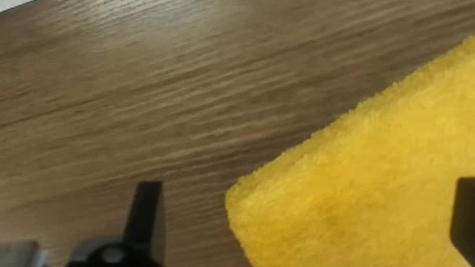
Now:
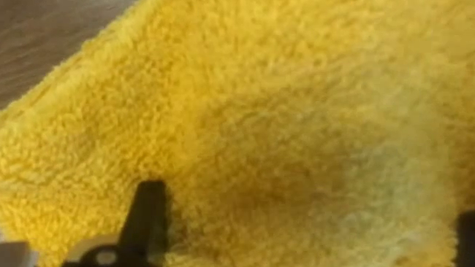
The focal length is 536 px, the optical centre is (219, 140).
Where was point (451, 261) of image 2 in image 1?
out of view
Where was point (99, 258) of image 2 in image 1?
on the gripper
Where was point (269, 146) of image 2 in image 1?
out of view
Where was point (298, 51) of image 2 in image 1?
out of view
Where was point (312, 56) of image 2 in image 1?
out of view
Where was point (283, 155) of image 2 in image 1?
out of view
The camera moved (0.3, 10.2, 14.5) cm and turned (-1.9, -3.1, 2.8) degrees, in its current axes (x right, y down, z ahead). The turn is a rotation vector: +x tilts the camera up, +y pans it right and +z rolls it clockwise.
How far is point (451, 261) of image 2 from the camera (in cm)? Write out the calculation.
Match in image 1: out of view, so can't triangulate
Depth by eye ~ 14.4 cm
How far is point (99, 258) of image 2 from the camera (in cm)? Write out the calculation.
Match in image 1: it moves with the camera, so can't triangulate
Depth by eye ~ 11.7 cm
